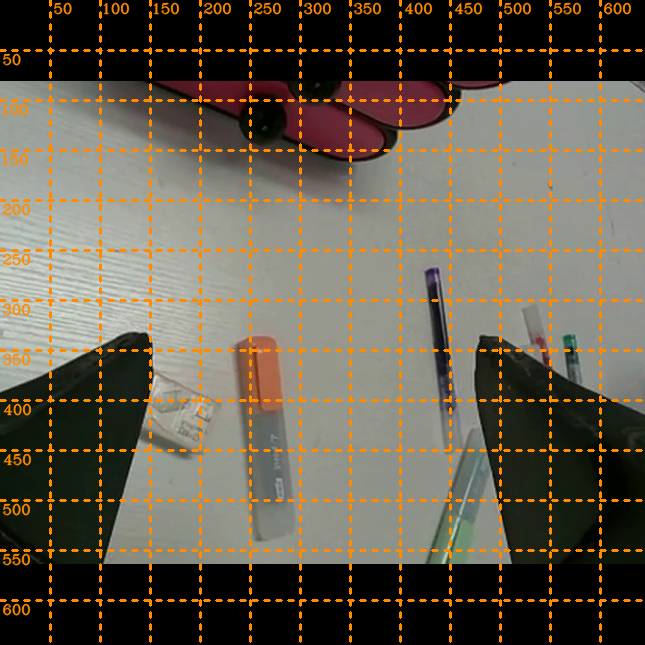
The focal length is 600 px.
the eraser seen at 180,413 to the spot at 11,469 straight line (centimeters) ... 24.3
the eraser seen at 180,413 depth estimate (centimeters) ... 32.8
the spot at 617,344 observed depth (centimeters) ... 61.2
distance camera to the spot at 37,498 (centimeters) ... 9.6
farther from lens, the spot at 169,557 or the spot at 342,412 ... spot at 342,412
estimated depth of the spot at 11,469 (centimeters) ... 8.8
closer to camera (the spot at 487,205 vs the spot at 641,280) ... spot at 487,205
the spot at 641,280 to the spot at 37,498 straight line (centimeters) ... 70.4
